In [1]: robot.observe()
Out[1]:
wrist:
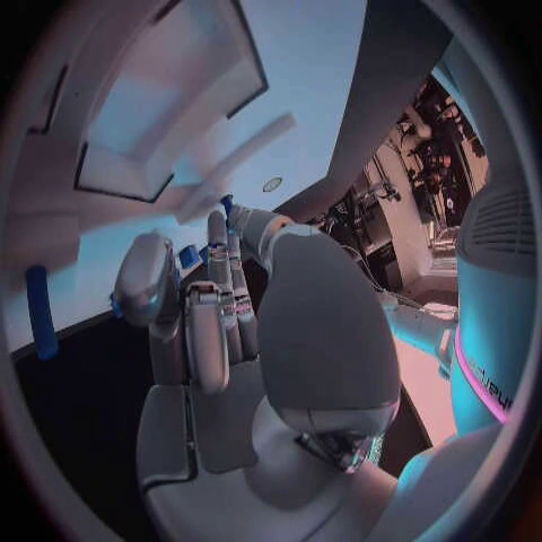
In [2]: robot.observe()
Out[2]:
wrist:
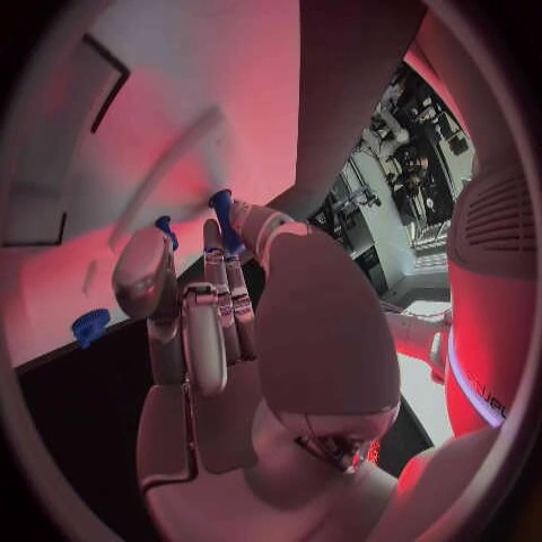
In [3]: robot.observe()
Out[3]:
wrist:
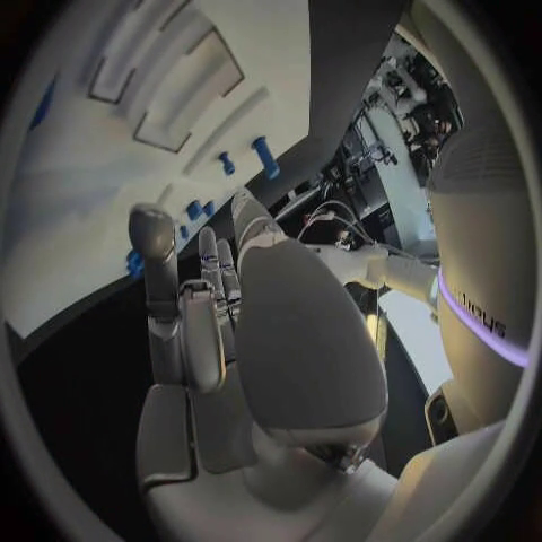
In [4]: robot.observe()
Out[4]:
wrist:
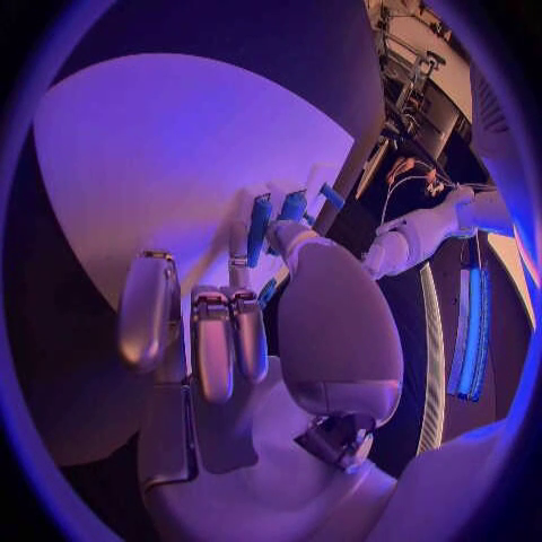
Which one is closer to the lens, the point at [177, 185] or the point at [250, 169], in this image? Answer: the point at [177, 185]
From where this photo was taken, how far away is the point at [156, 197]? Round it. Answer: 6 cm
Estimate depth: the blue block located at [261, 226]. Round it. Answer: 12 cm
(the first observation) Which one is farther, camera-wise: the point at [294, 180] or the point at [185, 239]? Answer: the point at [294, 180]
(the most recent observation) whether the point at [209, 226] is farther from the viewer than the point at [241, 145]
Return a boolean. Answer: true
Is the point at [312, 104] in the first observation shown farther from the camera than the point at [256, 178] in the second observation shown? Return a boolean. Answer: false
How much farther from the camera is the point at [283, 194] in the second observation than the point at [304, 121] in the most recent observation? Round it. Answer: 12 cm
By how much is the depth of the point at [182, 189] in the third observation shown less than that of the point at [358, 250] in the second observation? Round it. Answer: 111 cm
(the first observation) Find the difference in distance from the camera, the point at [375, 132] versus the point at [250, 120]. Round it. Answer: 7 cm
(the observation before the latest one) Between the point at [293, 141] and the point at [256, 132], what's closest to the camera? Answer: the point at [256, 132]
